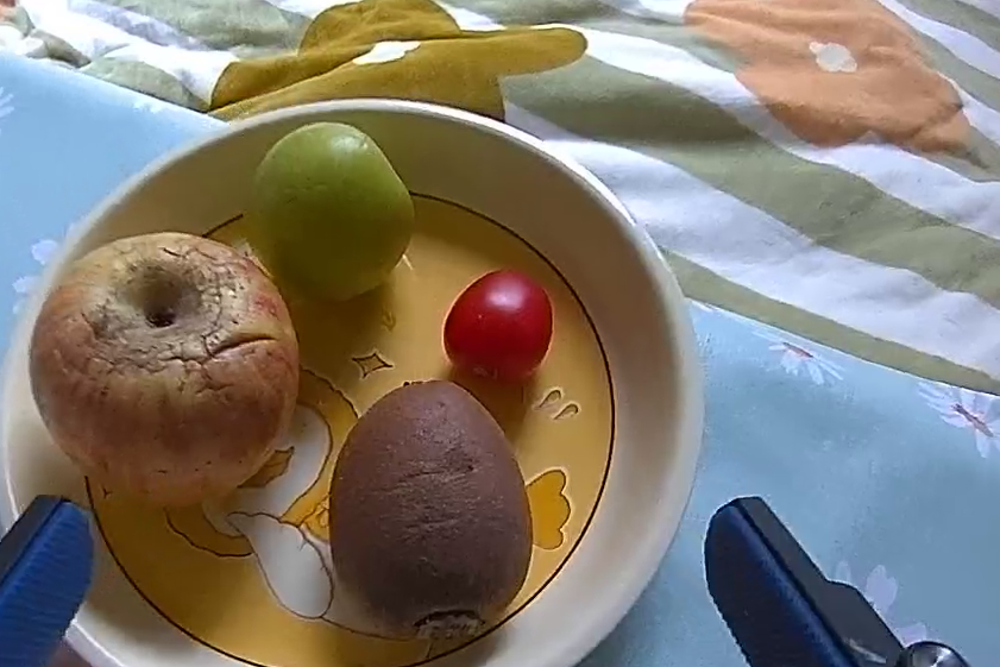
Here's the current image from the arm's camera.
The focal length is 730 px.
Hey, quick one: is the cherry tomato at (498, 322) or the wrinkled apple at (162, 369) the smaller object in real life?
A) the wrinkled apple
B) the cherry tomato
B
Tell me if the kiwi at (431, 509) is up or down from the wrinkled apple at (162, 369) in this photo.
A) up
B) down
B
Horizontally in the photo, is the path from the cream bowl at (677, 414) to the kiwi at (431, 509) to the right or to the left?
A) left
B) right
A
To get the cherry tomato at (498, 322) onto the kiwi at (431, 509), is the required image direction down or up?
A) up
B) down
B
Which direction, right or left, would a robot push the kiwi at (431, 509) to get it to the wrinkled apple at (162, 369)?
A) right
B) left
B
Against the cherry tomato at (498, 322), is the cream bowl at (677, 414) positioned right or left in this shot?
A) left
B) right
B
